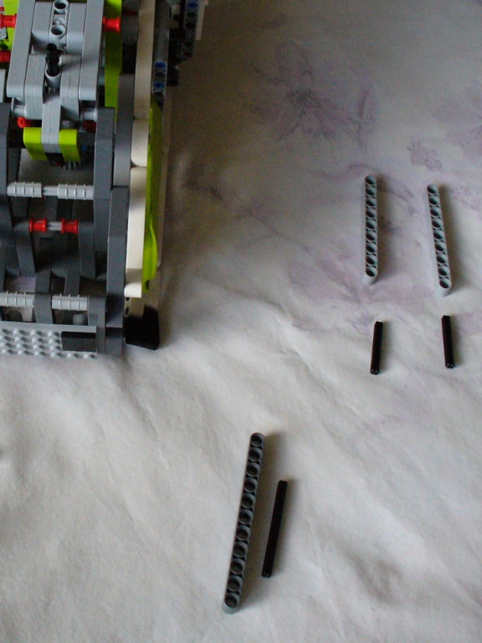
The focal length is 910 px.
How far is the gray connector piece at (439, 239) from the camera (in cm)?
52.2
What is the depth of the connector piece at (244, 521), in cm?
42.6
